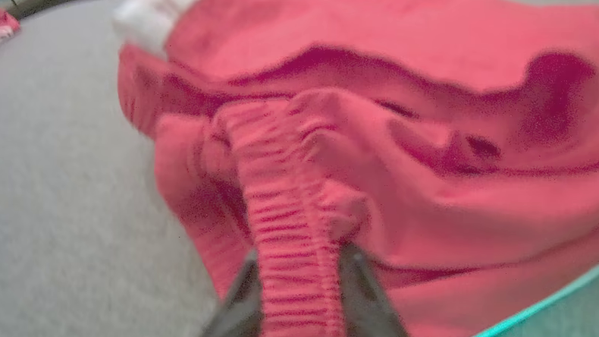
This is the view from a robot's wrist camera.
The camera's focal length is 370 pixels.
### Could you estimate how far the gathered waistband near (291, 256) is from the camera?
3.5 inches.

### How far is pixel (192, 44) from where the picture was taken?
5.3 inches.

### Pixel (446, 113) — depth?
4.1 inches.

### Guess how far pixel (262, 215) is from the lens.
3.7 inches.

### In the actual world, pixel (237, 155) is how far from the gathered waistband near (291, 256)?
1.2 inches.

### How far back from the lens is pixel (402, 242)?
3.7 inches.

